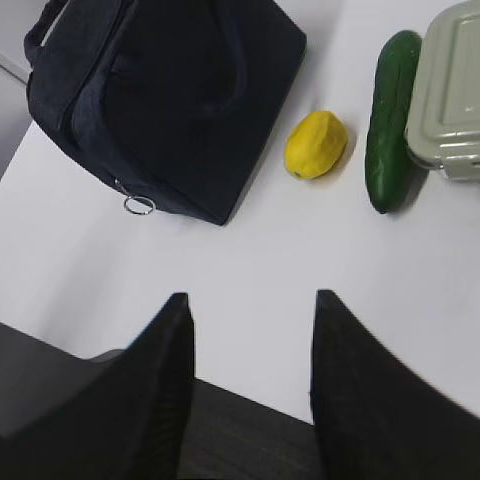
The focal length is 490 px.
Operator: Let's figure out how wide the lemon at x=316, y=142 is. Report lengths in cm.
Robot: Somewhere near 6 centimetres.
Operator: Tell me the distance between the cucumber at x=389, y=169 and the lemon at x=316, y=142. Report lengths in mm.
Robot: About 73 millimetres.
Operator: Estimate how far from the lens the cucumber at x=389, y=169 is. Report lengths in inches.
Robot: It's about 15 inches away.
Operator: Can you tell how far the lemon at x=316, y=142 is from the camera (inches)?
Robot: Roughly 17 inches from the viewpoint.
